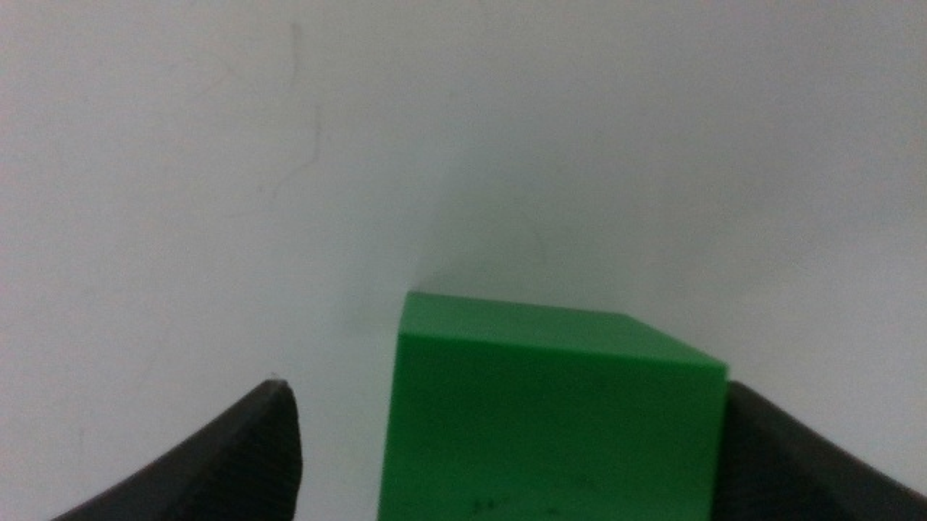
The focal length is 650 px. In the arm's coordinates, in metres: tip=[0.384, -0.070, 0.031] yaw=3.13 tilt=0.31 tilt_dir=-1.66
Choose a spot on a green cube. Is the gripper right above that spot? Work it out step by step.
Green cube: at (551, 413)
Where the gripper would land: (500, 433)
Offset right in the picture ≈ 0.007 m
Offset up in the picture ≈ 0.009 m
Picture right, in the arm's axes = (cos(yaw), sin(yaw)) = (cos(3.13), sin(3.13)) = (-1.000, 0.012)
Picture up, in the arm's axes = (-sin(yaw), cos(yaw)) = (-0.012, -1.000)
Move = offset right × picture right + offset up × picture up = 0.007 × (-1.000, 0.012) + 0.009 × (-0.012, -1.000) = (-0.007, -0.009) m
Goal = tip + move = (0.384, -0.070) + (-0.007, -0.009) = (0.377, -0.079) m
Distance to move = √((-0.007)² + (-0.009)²) = 0.011 m
Lined up (within 0.02 m)? 0.011 < 0.02, so yes
